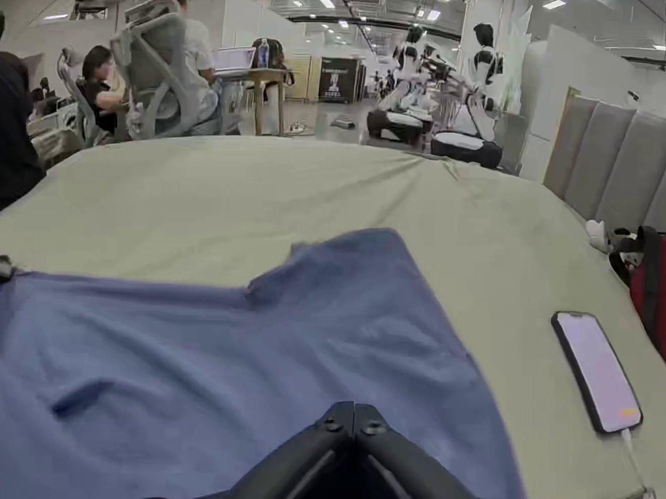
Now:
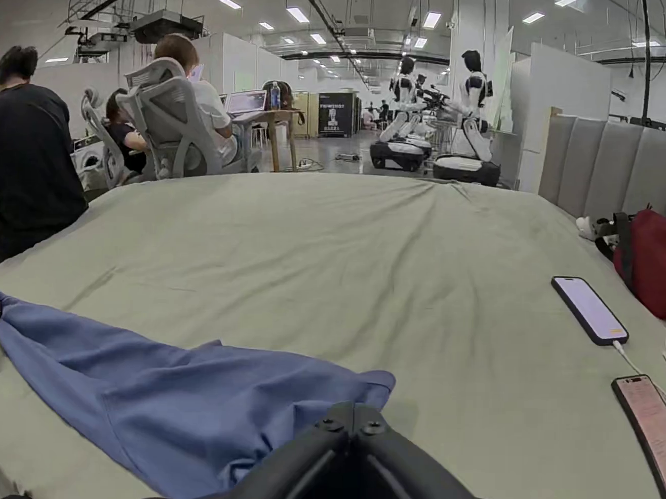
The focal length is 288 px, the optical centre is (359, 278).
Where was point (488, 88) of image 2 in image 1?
[499, 64]
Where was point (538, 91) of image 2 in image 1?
[551, 76]
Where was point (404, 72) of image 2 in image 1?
[411, 40]
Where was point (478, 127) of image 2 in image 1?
[483, 105]
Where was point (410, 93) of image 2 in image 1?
[416, 63]
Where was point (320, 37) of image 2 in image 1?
[330, 1]
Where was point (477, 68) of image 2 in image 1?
[488, 42]
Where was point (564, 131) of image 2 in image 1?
[582, 116]
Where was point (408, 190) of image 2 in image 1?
[386, 164]
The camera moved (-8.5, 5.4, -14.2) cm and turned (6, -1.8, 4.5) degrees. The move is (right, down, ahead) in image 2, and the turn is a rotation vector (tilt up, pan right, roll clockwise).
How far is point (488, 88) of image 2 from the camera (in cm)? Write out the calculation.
Match in image 1: (499, 64)
Lens distortion: too large to triangulate
Depth by eye ≈ 227.0 cm
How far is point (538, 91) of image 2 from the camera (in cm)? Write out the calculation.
Match in image 1: (551, 76)
Lens distortion: too large to triangulate
Depth by eye ≈ 213.2 cm
